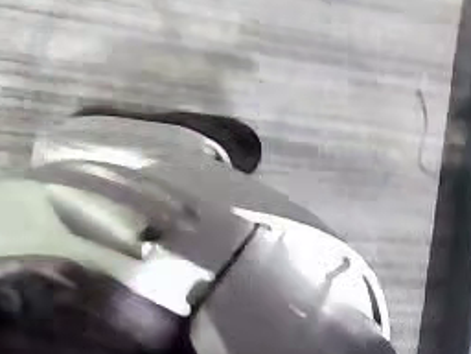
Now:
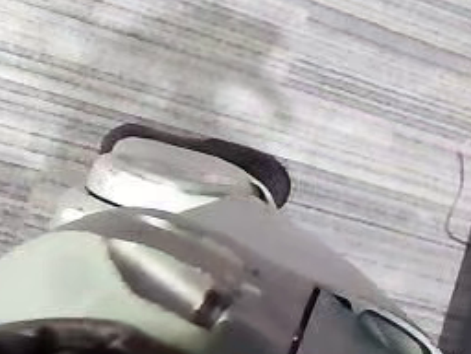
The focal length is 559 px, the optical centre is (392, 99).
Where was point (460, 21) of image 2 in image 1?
out of view
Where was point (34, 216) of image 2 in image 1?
hidden
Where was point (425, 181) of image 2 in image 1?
[391, 121]
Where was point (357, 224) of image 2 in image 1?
[333, 171]
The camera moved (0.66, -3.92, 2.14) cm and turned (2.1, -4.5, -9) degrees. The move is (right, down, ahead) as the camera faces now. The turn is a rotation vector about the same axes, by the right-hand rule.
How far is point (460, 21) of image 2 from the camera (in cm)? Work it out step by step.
In image 1: out of view, so can't triangulate
Estimated depth ≈ 64.2 cm
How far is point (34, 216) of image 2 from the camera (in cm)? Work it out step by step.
In image 1: hidden, so can't triangulate
Estimated depth ≈ 53.6 cm
